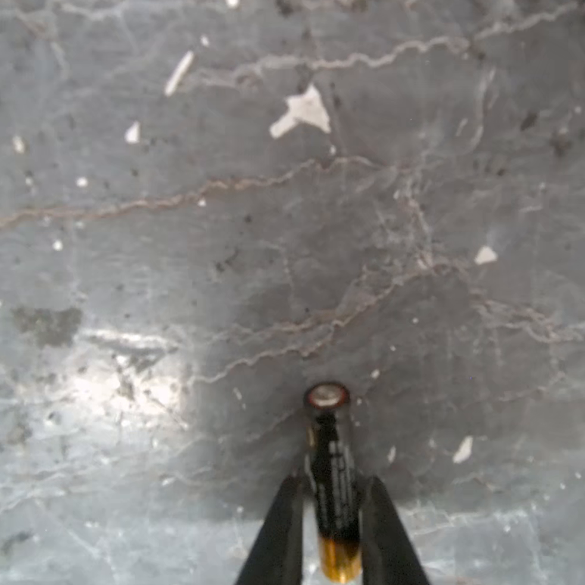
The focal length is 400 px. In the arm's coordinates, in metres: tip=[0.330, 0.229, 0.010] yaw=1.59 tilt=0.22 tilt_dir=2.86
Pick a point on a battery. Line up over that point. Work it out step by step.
Battery: at (332, 453)
Going straight down, the gripper lands at: (330, 495)
Error right in the picture ≈ 0.000 m
Error up in the picture ≈ 0.014 m
Picture right, in the arm's axes = (cos(yaw), sin(yaw)) = (cos(1.59), sin(1.59)) = (-0.019, 1.000)
Picture up, in the arm's axes = (-sin(yaw), cos(yaw)) = (-1.000, -0.019)
Move = error right × picture right + error up × picture up = 0.000 × (-0.019, 1.000) + 0.014 × (-1.000, -0.019) = (-0.014, 0.000) m
Target = tip + move = (0.330, 0.229) + (-0.014, 0.000) = (0.316, 0.229) m
Distance to move = √((-0.014)² + 0.000²) = 0.014 m
Already lined up (within 0.02 m)? 0.014 < 0.02, so yes
